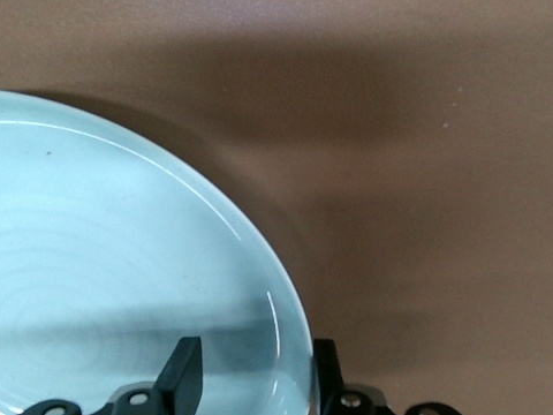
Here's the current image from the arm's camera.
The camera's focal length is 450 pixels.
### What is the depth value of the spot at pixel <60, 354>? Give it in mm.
164 millimetres

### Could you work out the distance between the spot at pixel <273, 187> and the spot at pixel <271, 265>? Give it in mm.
26 millimetres

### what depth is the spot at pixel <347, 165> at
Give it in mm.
135 millimetres

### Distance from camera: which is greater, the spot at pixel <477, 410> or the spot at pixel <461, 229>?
The spot at pixel <477, 410>

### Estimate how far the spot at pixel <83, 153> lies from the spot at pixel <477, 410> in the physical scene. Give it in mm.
169 millimetres

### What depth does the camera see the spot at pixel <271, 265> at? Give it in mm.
145 millimetres

